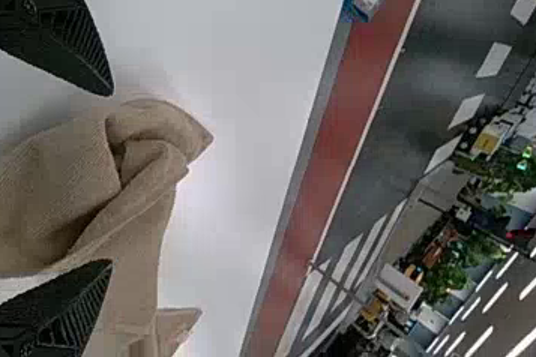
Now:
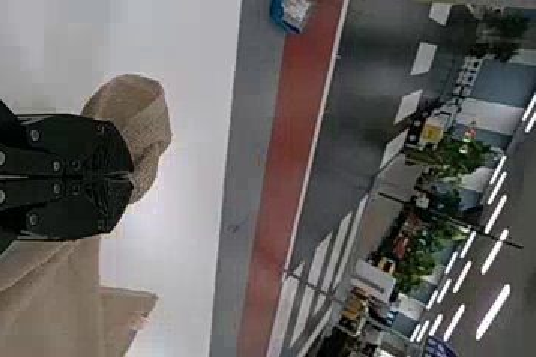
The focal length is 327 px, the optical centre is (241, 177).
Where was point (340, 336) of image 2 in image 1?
[353, 335]
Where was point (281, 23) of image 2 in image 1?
[352, 8]
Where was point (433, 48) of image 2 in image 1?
[506, 49]
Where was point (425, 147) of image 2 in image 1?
[477, 157]
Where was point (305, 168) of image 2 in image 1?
[348, 165]
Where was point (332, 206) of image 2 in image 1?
[368, 206]
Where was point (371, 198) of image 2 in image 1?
[409, 203]
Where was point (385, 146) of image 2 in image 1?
[434, 151]
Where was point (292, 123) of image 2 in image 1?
[343, 117]
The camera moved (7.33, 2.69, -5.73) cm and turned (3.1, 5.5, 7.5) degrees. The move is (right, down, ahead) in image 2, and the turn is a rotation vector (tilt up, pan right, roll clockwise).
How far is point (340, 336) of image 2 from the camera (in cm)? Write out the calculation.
In image 1: (353, 335)
Lens distortion: small
Corrected for the turn = (353, 335) rotated by (-3.1, -5.5, -7.5) degrees = (342, 338)
Parallax in x = 342 - 340 = 2 px, too small to triangulate
Depth by eye ~ 836.6 cm
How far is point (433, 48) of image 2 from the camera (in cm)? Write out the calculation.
In image 1: (506, 49)
Lens distortion: small
Corrected for the turn = (506, 49) rotated by (-3.1, -5.5, -7.5) degrees = (437, 48)
Parallax in x = 437 - 433 = 4 px, too small to triangulate
Depth by eye ~ 661.3 cm
